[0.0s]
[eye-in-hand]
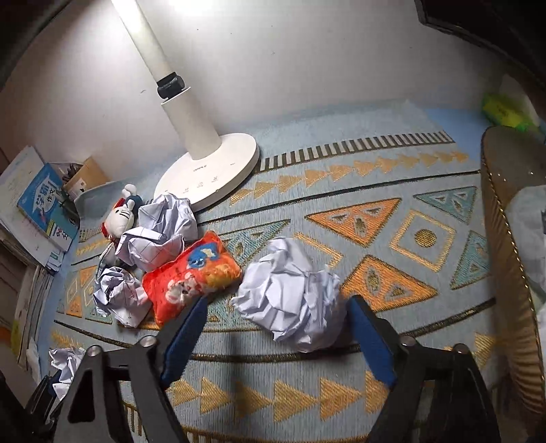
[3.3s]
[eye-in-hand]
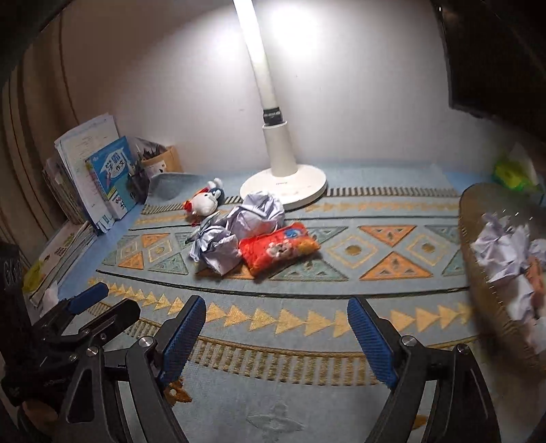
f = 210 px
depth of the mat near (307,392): 0.134 m
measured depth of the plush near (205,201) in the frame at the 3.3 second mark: 0.340 m
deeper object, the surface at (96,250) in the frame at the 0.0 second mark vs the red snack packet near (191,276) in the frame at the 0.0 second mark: the surface at (96,250) in the frame at the 0.0 second mark
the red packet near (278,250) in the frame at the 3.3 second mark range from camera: 0.231 m
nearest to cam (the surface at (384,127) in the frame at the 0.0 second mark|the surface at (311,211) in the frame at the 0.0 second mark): the surface at (311,211) in the frame at the 0.0 second mark
